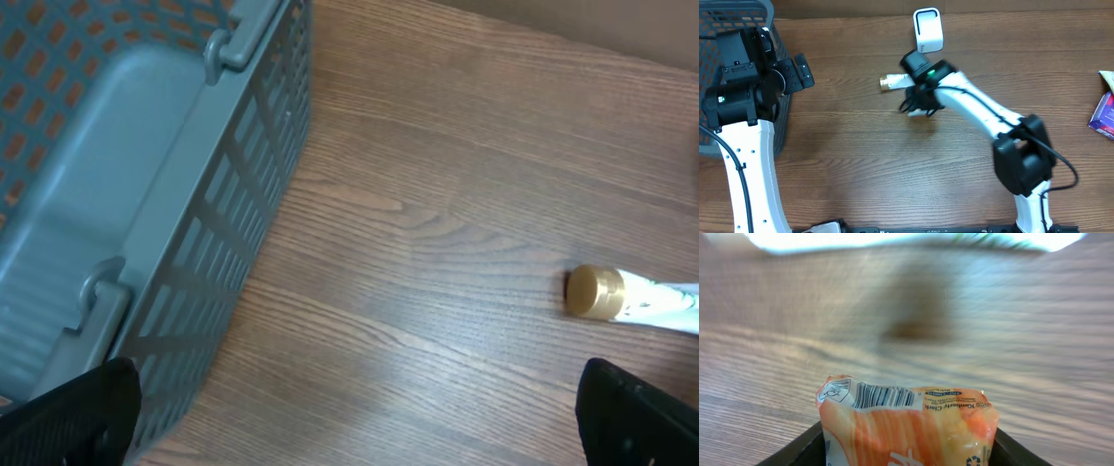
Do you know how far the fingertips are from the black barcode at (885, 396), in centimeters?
3.3 cm
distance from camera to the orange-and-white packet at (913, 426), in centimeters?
6.3 cm
